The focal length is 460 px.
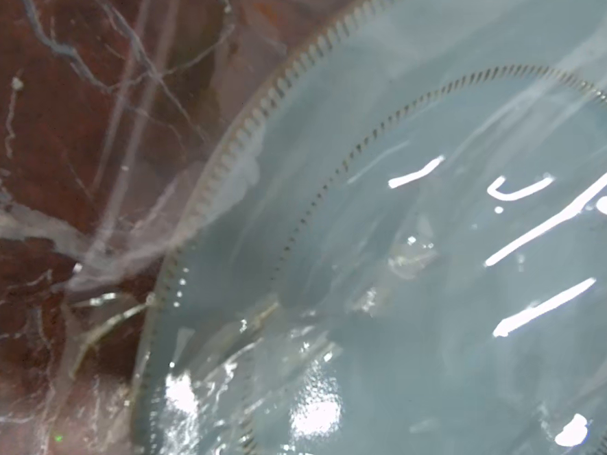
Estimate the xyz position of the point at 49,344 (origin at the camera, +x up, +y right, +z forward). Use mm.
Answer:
(-27, -63, 111)

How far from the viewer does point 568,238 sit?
0.498 ft

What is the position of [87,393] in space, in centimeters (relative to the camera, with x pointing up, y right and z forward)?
(-4.1, -5.6, 11.7)

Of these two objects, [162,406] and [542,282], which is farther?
[542,282]

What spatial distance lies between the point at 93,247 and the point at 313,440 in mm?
78

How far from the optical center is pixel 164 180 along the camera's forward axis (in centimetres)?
11.4

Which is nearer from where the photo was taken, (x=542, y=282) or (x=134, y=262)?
(x=134, y=262)

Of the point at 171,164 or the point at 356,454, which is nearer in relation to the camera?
the point at 171,164

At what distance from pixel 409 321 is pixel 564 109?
0.237 ft

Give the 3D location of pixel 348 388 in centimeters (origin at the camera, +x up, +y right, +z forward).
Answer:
(-4.4, 1.3, 13.3)

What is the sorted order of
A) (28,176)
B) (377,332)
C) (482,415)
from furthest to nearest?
(482,415) > (377,332) > (28,176)

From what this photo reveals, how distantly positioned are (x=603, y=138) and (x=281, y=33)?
103mm

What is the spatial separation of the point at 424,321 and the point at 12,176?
0.113 metres

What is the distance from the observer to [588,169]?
14.7cm

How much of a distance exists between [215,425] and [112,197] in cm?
5.9

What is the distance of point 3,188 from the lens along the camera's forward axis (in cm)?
10.0

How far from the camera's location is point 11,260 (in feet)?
0.341

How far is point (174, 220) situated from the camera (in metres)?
0.117

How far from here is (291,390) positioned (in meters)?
0.125

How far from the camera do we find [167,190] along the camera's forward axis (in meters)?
0.115

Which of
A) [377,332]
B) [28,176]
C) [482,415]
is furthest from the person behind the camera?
[482,415]

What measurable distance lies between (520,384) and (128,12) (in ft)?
0.519

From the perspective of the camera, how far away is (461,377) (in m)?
0.148
